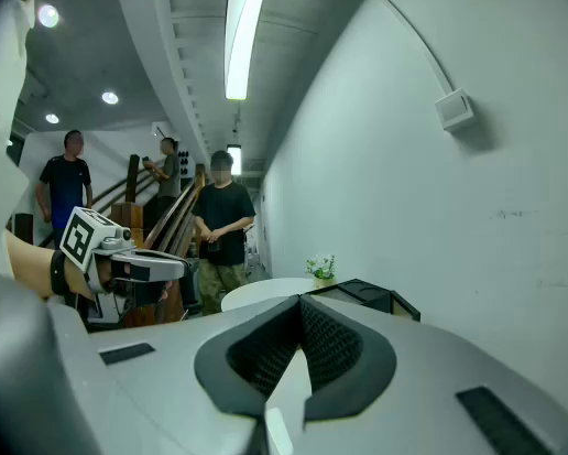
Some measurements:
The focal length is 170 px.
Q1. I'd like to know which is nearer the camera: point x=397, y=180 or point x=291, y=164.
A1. point x=397, y=180

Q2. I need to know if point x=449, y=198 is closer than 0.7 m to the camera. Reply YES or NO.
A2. YES

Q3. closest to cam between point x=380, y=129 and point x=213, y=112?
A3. point x=380, y=129

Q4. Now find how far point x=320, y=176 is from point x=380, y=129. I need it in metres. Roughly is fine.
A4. 0.54

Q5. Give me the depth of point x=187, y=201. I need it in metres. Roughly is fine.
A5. 2.30

